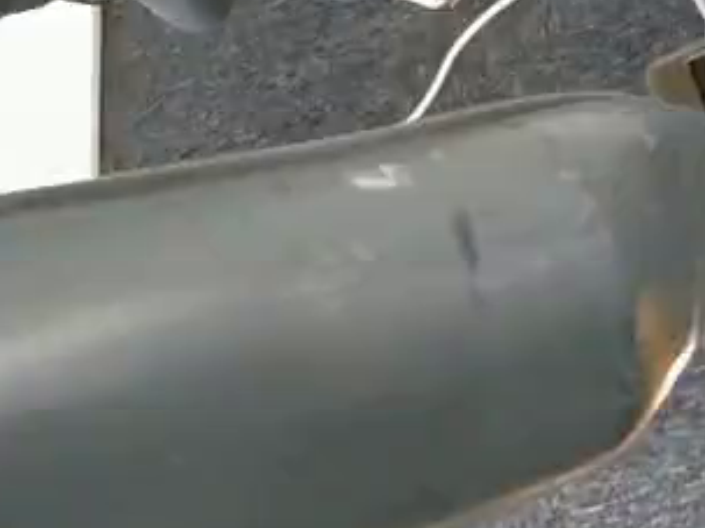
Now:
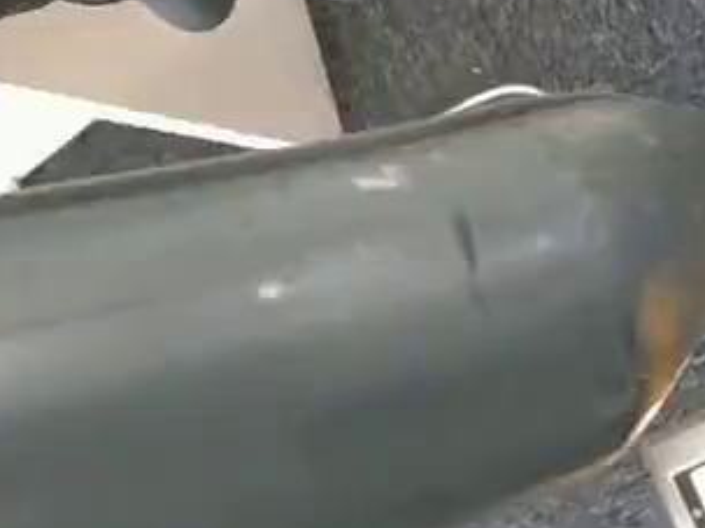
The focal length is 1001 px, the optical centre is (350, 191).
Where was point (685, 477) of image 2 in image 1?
out of view
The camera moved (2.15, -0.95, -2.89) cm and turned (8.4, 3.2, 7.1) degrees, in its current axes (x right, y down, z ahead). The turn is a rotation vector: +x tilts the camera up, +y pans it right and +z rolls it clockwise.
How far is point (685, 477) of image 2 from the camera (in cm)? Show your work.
In image 1: out of view, so can't triangulate
Depth ≈ 64.4 cm
